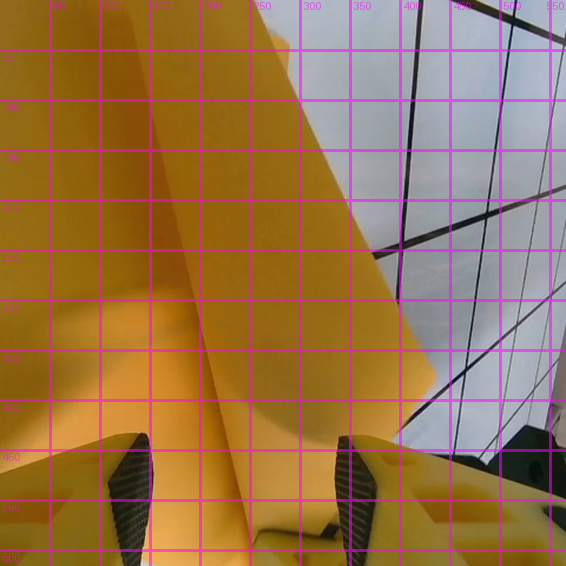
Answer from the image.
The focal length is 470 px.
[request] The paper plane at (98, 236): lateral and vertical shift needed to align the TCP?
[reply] left 3.2 cm / up 3.6 cm
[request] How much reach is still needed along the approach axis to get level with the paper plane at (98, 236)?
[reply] 2.8 cm
